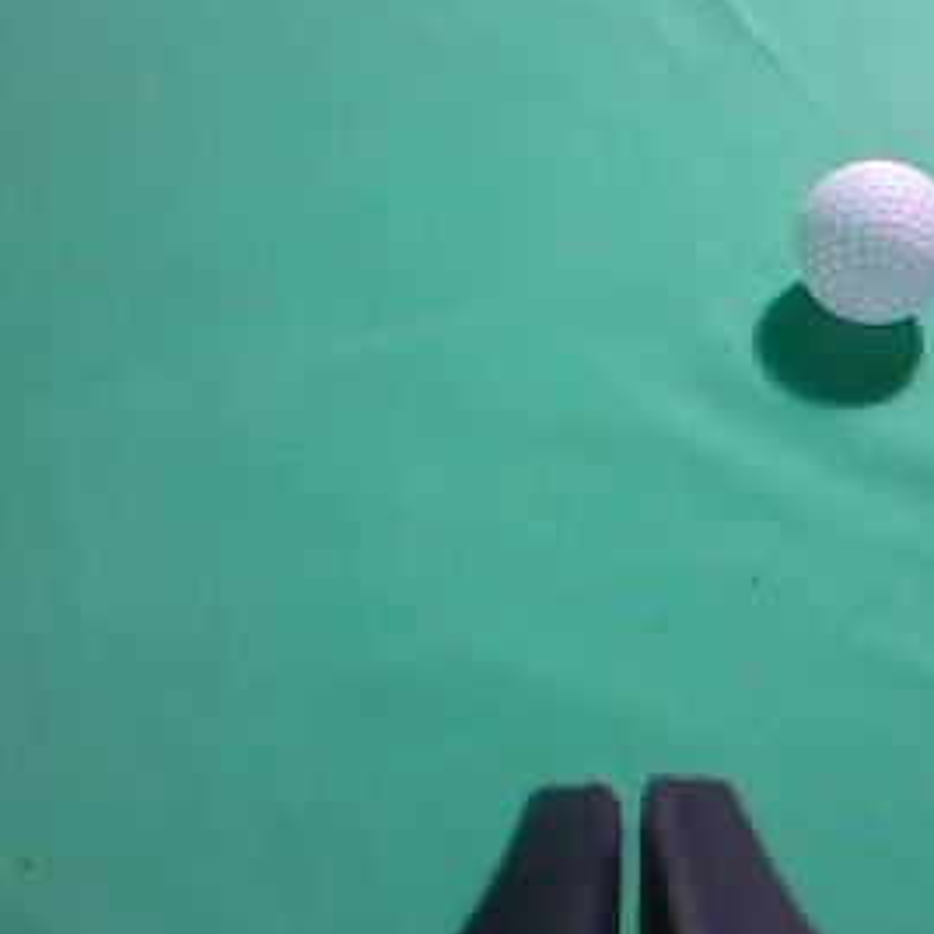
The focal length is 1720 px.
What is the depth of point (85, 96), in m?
0.472
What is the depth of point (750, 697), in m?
0.355
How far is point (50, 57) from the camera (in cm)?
48.3
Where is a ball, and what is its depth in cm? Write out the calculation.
Position in the image: (879, 232)
Edge pixels: (879, 162), (879, 323)
Apparent span = 323 - 162 = 161 px
Real span ~ 3.9 cm
Depth = focal length * real span / apparent span = 1720 * 3.9 / 161 = 41.7 cm
